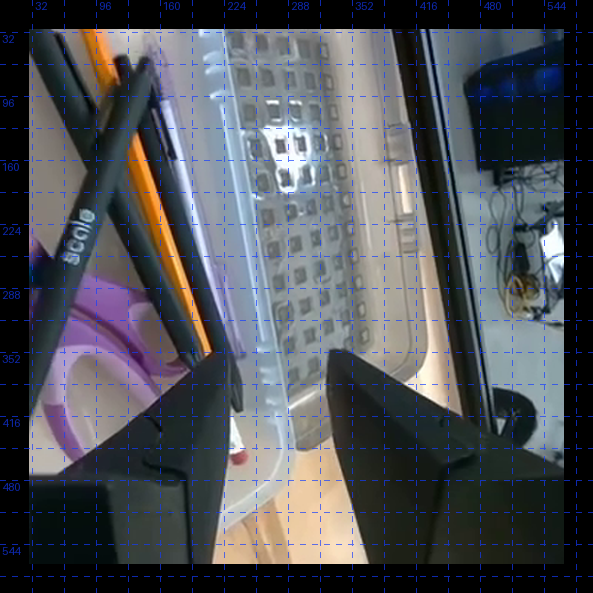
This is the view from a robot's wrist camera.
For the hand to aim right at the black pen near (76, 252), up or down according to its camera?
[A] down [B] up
B

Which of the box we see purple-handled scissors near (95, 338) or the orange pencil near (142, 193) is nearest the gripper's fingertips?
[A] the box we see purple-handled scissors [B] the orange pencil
A

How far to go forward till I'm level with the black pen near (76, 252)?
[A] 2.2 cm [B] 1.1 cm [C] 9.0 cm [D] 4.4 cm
D

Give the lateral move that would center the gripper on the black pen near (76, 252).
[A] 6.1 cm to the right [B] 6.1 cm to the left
B

